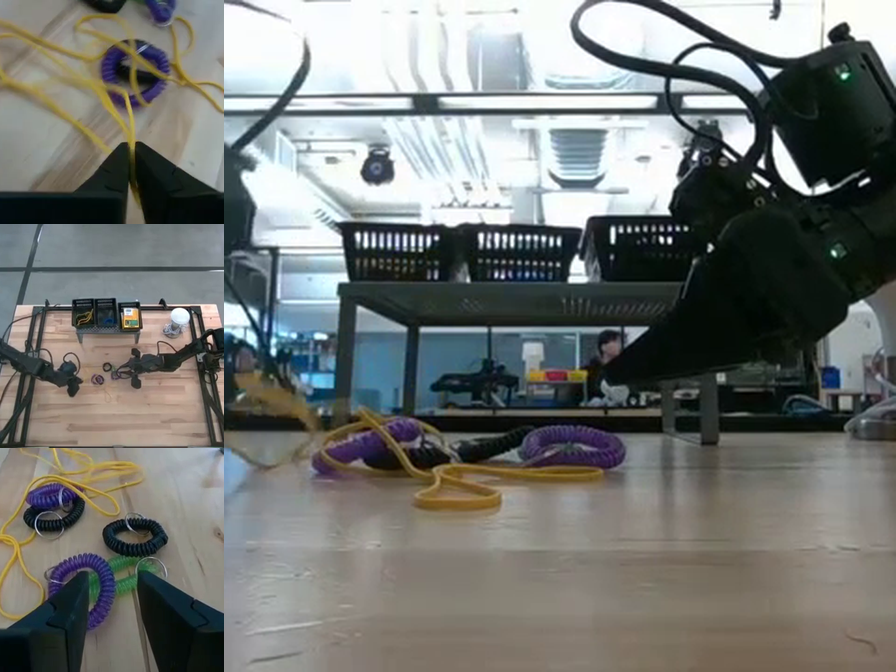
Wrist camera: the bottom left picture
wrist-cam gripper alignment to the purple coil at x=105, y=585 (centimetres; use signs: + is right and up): (-0.5, -1.9)
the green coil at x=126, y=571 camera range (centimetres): 16.9
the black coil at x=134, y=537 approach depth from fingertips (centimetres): 8.8
